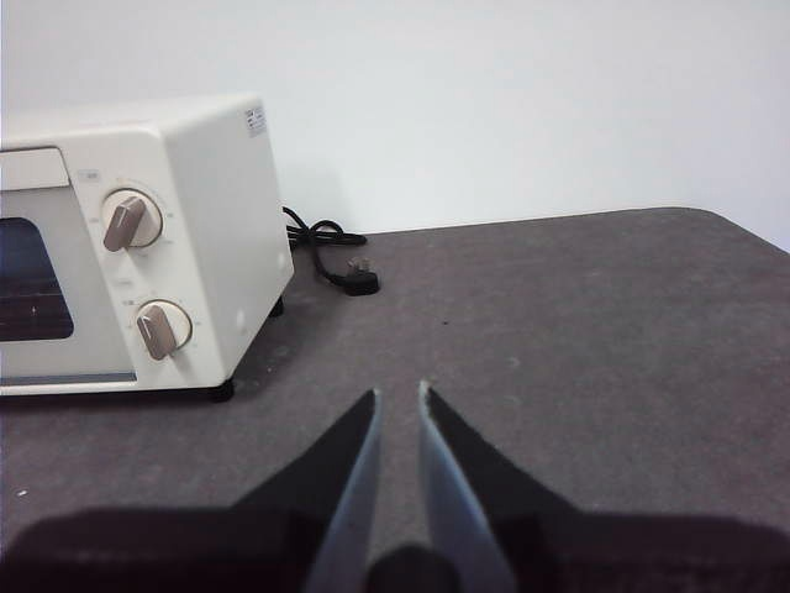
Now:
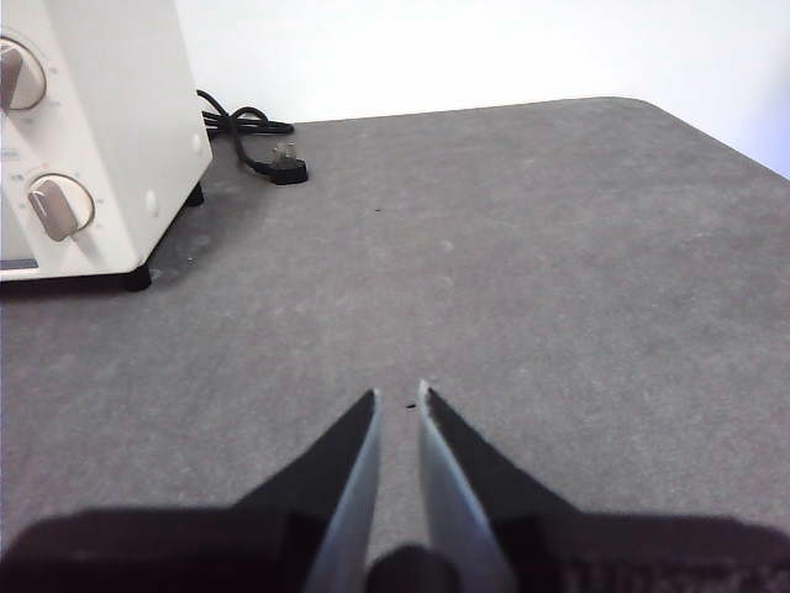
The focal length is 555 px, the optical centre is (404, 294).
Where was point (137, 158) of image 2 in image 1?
[231, 283]
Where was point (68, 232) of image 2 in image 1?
[167, 351]
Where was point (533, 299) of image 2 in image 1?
[604, 425]
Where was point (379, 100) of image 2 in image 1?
[446, 213]
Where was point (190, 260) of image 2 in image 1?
[270, 371]
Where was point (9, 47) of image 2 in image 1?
[136, 197]
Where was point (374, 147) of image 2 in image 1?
[441, 258]
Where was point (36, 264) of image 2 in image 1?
[135, 378]
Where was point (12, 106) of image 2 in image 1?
[132, 244]
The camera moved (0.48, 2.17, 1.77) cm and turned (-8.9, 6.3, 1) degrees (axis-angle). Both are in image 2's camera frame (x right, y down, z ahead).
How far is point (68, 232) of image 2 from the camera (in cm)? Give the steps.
In image 1: (167, 351)
Lens distortion: small
With the camera's turn undone = (167, 351) rotated by (8.9, -6.3, -1) degrees = (93, 270)
Disparity in y = 270 − 232 = 38 px
Pixels from centre = 270 − 294 = -24 px
Depth = (focal length × move down − pixels from centre × move ahead) ÷ disparity = (555 × 2.17 − (-24) × 1.77) ÷ 38 = (1204.35 − (-42.48)) ÷ 38 = 1246.83 ÷ 38 = 32.8 cm
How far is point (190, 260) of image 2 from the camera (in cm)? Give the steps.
In image 1: (270, 371)
Lens distortion: small
With the camera's turn undone = (270, 371) rotated by (8.9, -6.3, -1) degrees = (206, 288)
Disparity in y = 288 − 260 = 28 px
Pixels from centre = 288 − 294 = -6 px
Depth = (focal length × move down − pixels from centre × move ahead) ÷ disparity = (555 × 2.17 − (-6) × 1.77) ÷ 28 = (1204.35 − (-10.62)) ÷ 28 = 1214.97 ÷ 28 = 43.4 cm
